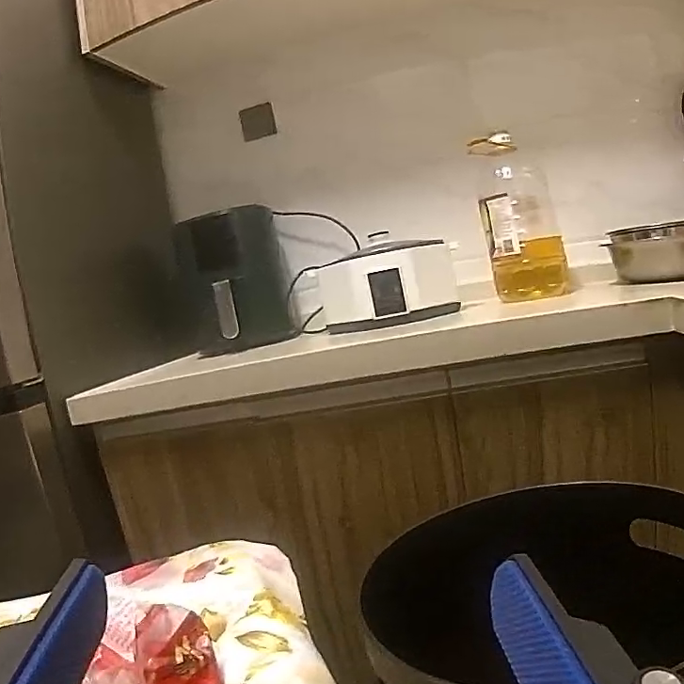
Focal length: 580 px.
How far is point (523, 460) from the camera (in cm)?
79.3
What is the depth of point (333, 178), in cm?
130.2
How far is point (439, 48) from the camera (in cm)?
114.7
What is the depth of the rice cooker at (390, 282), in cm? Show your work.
Actual span ≈ 25.9 cm
Opposite edges: (319, 296), (452, 270)
Span in pixels = √((452 - 319)² + (296 - 270)²) = 136 px
Depth = focal length · actual span / span in pixels = 580 · 25.9 / 136 = 110.5 cm
